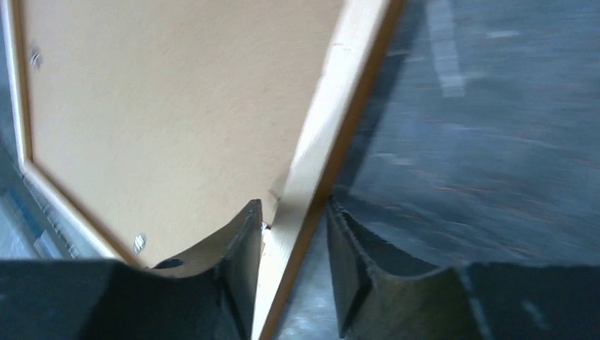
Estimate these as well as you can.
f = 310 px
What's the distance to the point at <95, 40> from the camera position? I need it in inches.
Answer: 8.9
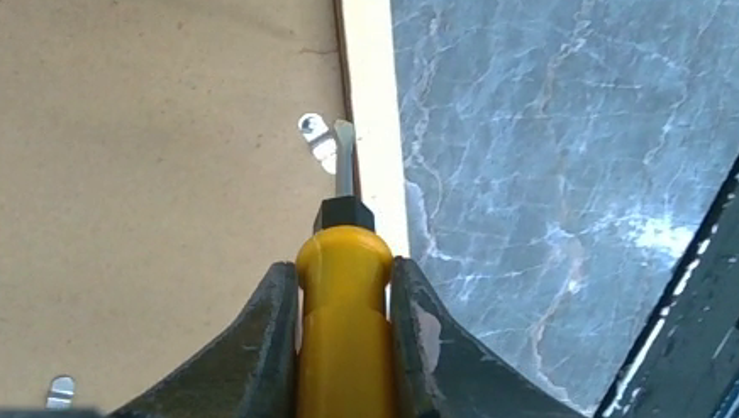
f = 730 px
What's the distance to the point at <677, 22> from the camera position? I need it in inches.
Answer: 10.4
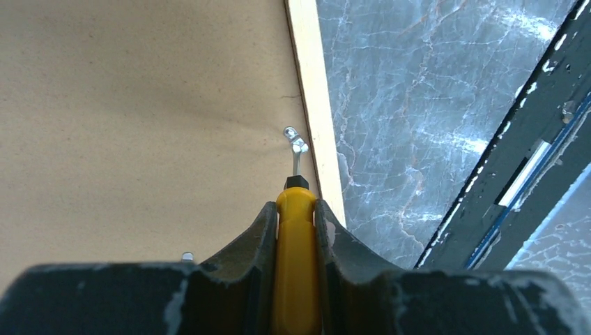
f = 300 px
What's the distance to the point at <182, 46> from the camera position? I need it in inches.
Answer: 6.5
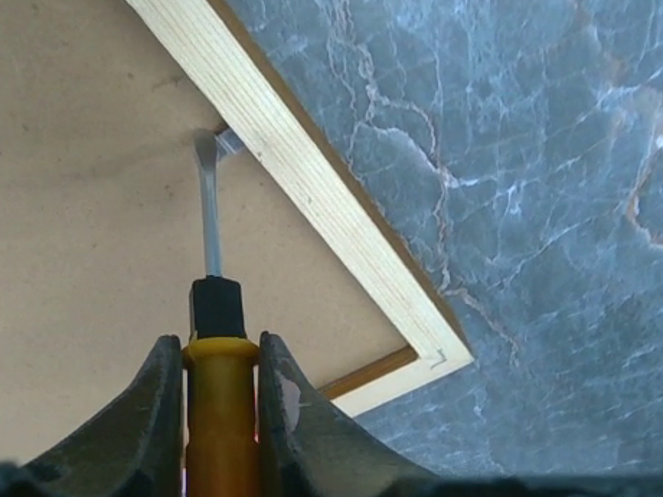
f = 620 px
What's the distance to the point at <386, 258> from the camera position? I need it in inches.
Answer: 8.0
